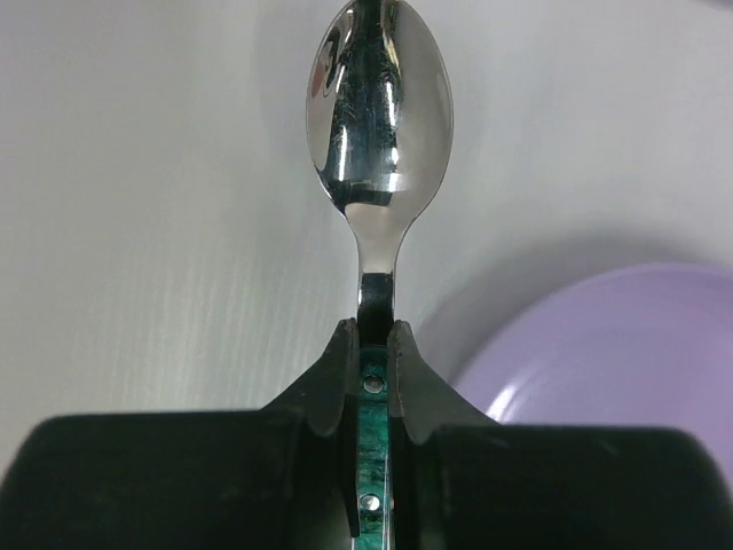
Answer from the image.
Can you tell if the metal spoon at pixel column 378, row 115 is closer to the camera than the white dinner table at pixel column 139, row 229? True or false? True.
